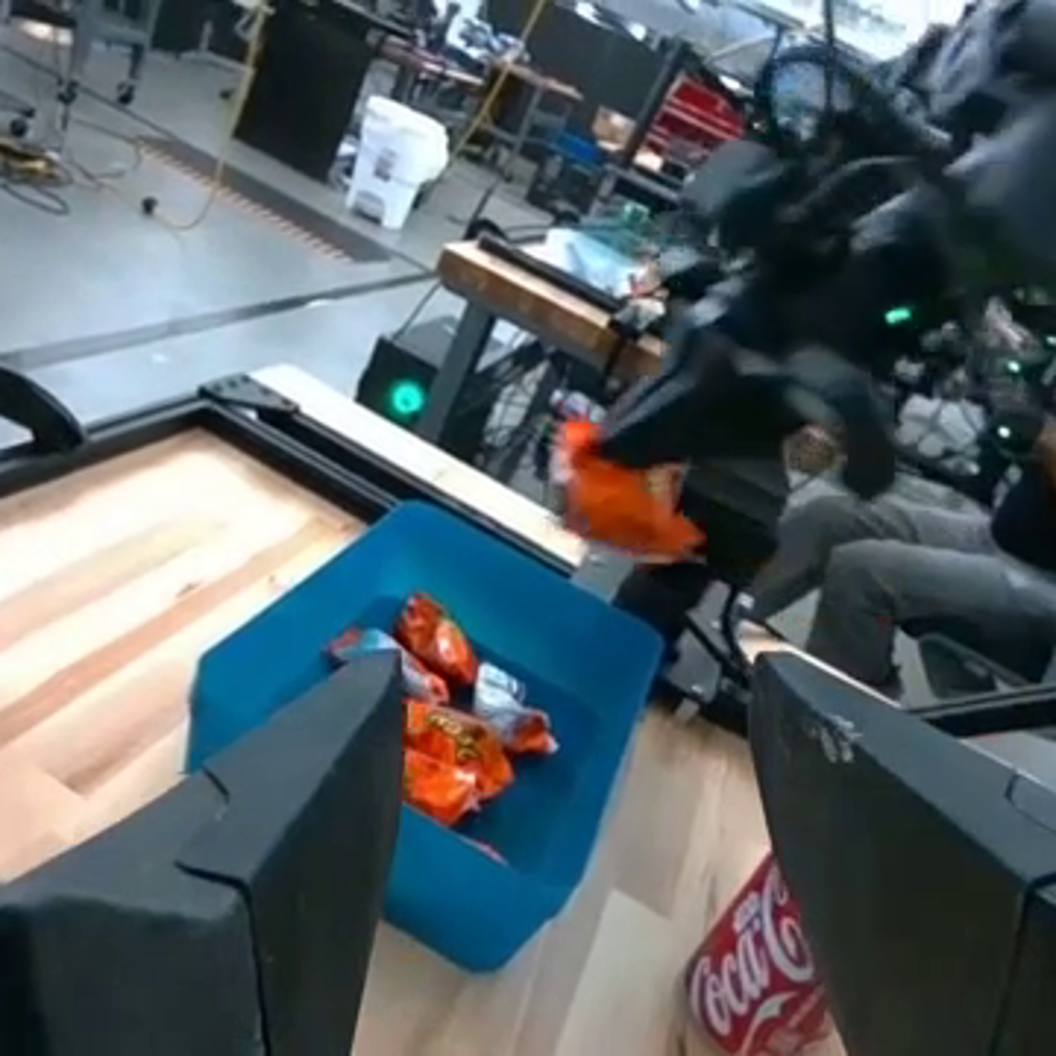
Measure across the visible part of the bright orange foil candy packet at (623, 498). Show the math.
Actual span ≈ 3.5 cm
Opposite edges: (595, 540), (641, 472)
Span in the image = √((641 - 595)² + (540 - 472)²) = 82 px
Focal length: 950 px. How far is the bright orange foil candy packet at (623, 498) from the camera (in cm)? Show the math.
Distance from the camera = focal length × actual span / span in the image = 950 × 3.5 / 82 = 40.5 cm
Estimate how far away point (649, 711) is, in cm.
64.5
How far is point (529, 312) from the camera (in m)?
1.700
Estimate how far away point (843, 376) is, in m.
0.334
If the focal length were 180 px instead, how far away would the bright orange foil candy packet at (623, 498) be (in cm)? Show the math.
Distance from the camera = focal length × actual span / span in the image = 180 × 3.5 / 82 = 7.7 cm
